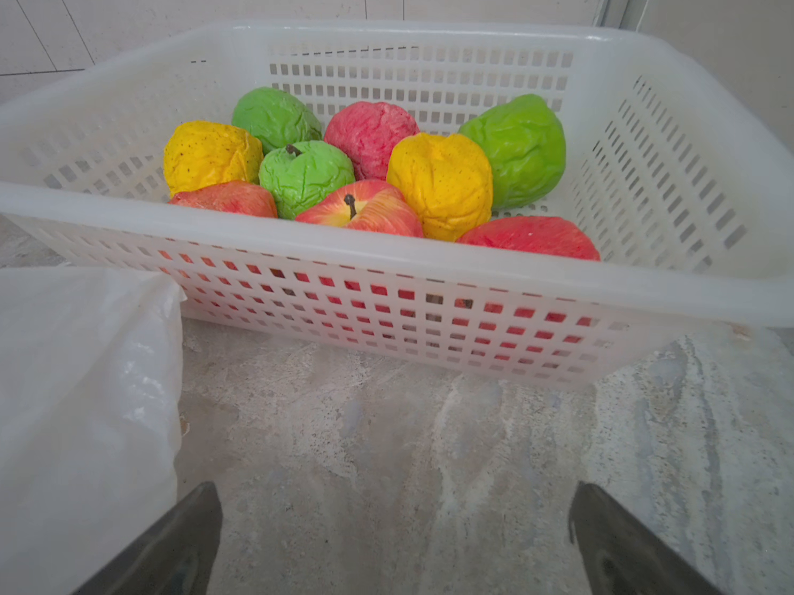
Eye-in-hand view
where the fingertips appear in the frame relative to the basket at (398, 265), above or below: below
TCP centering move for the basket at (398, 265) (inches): left: 0 and up: 2
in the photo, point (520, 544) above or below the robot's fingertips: below
